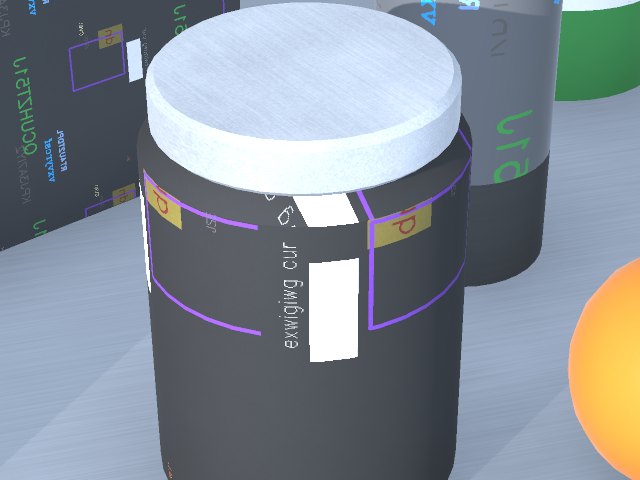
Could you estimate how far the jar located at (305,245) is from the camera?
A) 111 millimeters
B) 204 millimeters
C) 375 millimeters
C
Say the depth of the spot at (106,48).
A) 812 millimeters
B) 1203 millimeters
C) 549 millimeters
C
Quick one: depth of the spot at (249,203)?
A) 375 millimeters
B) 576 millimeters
A
